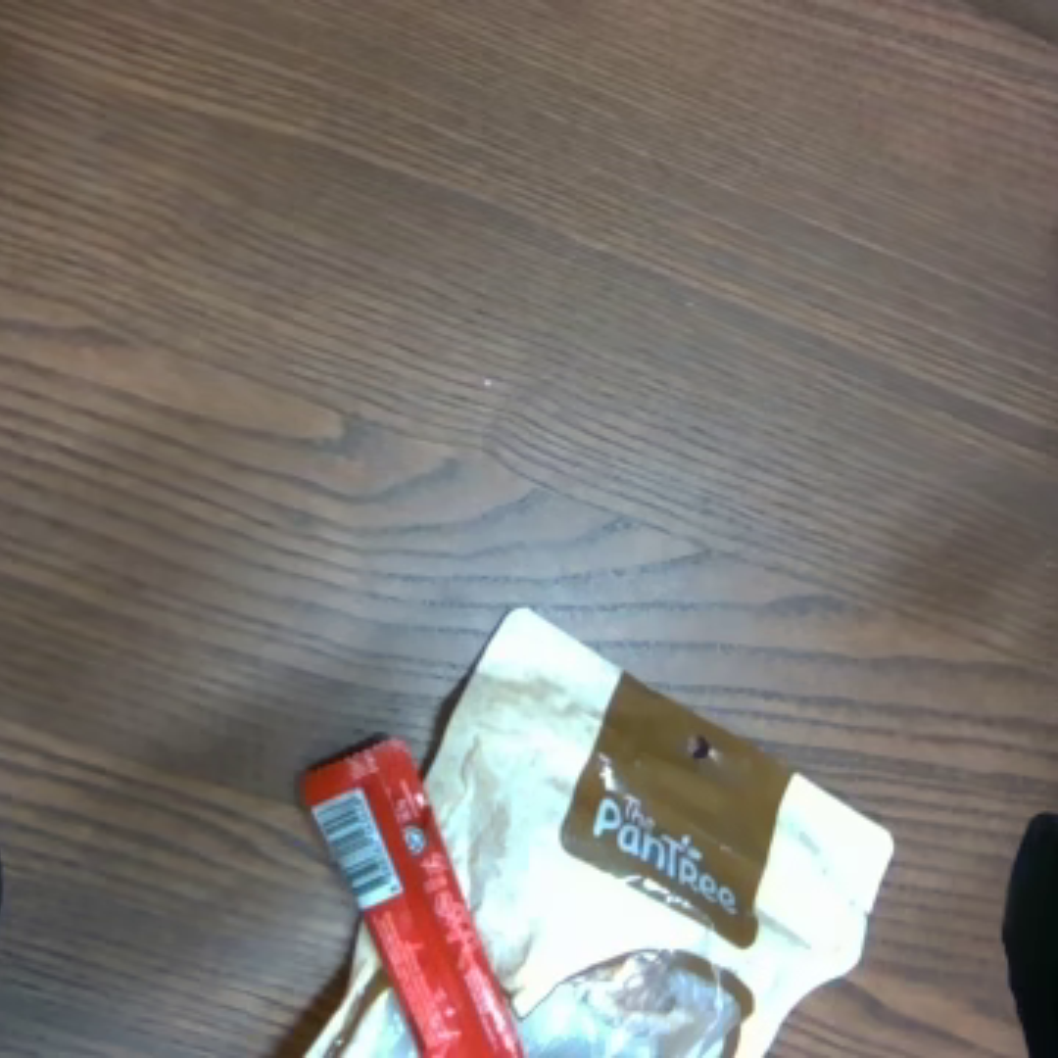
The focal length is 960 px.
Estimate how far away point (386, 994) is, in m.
0.27
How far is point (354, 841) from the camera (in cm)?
27.9
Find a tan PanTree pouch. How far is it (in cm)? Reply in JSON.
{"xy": [668, 868], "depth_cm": 28.8}
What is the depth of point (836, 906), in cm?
30.9
